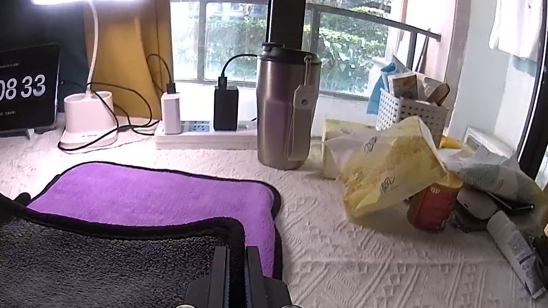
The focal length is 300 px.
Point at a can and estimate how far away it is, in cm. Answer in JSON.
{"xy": [431, 206], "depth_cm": 27.1}
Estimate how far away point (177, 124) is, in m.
0.440
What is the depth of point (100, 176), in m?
0.362
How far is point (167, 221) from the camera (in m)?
0.288
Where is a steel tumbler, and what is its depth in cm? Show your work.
Position in the image: (286, 112)
Endpoints: (256, 104), (315, 110)
Size in the image = √((315 - 256)² + (110 - 104)²) = 59 px
Actual size ≈ 7.9 cm
Depth = focal length × actual size / size in the image = 300 × 7.9 / 59 = 40.2 cm
